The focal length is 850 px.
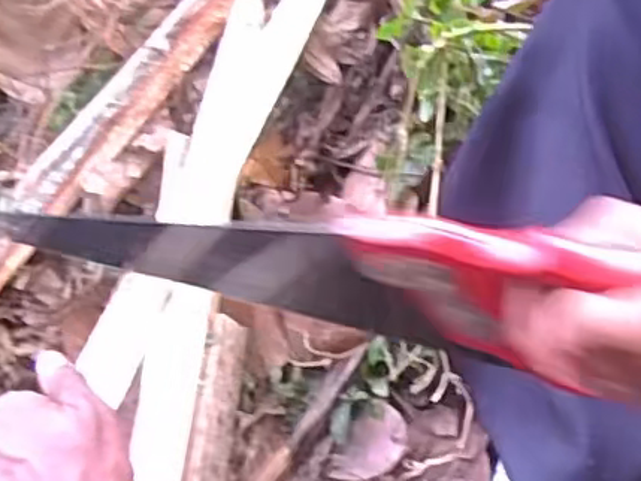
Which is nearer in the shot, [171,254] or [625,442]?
[625,442]

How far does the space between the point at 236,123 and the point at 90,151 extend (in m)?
0.11

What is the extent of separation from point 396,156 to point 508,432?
215 millimetres

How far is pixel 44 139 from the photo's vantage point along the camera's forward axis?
0.64m

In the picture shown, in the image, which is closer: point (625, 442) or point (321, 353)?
point (625, 442)

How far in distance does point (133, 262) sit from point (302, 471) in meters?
0.17

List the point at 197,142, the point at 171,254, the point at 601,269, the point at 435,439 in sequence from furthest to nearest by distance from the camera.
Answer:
the point at 197,142, the point at 435,439, the point at 171,254, the point at 601,269

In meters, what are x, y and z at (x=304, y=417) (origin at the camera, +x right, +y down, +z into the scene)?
(-0.010, 0.111, 0.536)

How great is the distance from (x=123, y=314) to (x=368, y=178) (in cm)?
20.2

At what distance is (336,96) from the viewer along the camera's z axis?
638mm

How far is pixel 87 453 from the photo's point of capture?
15.54 inches

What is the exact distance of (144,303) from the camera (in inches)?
19.56

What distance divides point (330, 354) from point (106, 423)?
15.7 cm

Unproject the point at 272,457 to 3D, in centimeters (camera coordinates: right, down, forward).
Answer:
(-3.0, 13.5, 53.1)

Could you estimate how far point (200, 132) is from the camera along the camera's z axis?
608 mm

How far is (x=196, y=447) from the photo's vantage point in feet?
1.68

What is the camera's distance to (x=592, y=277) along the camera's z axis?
12.54 inches

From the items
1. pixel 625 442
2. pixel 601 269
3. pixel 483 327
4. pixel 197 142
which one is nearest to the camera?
pixel 601 269

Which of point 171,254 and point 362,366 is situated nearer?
point 171,254

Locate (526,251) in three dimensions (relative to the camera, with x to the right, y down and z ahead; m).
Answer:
(0.082, 0.004, 0.335)

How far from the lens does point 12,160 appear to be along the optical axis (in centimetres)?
62.7

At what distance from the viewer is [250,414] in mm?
551

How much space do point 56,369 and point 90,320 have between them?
131 mm
